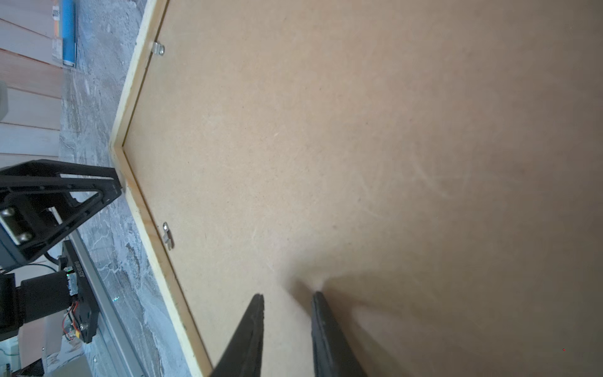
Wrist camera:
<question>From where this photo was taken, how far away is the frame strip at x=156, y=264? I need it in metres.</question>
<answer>0.183</answer>
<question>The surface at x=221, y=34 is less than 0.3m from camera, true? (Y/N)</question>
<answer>Y</answer>
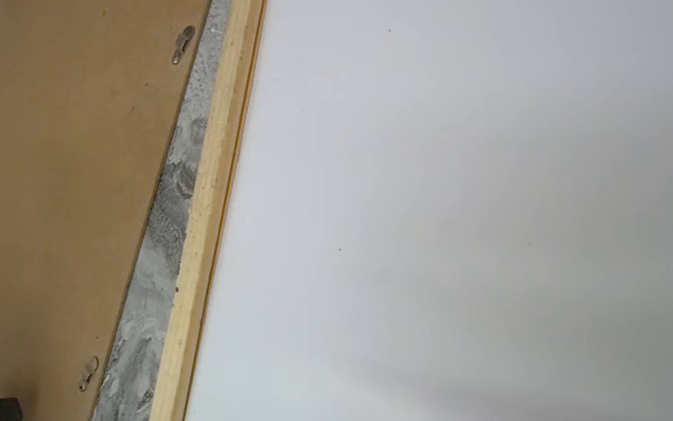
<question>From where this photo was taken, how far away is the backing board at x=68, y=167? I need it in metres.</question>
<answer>0.314</answer>
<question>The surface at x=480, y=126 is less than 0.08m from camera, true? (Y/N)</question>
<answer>N</answer>
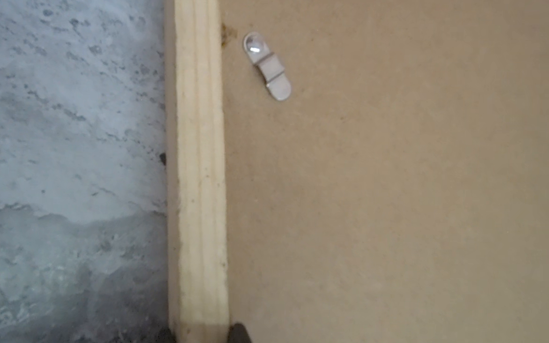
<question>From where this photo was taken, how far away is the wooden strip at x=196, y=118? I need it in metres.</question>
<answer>0.079</answer>
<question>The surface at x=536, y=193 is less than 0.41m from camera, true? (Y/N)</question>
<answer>Y</answer>
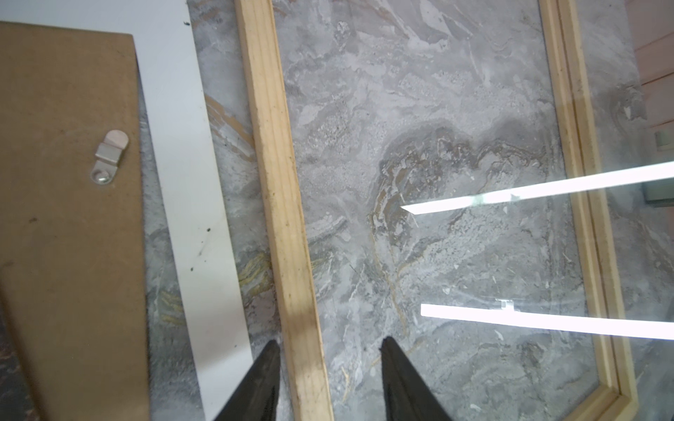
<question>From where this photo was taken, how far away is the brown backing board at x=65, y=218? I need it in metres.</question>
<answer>0.095</answer>
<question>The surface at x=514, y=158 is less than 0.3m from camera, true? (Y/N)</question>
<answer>Y</answer>
